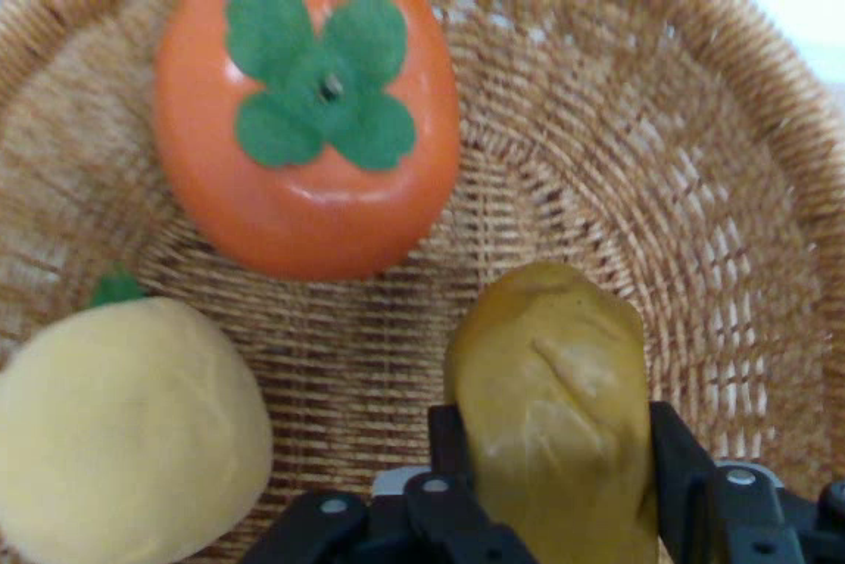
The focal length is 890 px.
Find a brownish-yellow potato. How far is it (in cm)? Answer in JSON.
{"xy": [546, 368], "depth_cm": 18.0}
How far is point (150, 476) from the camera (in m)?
0.222
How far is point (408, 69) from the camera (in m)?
0.232
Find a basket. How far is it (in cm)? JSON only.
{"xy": [654, 146], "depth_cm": 27.0}
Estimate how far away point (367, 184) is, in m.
0.230
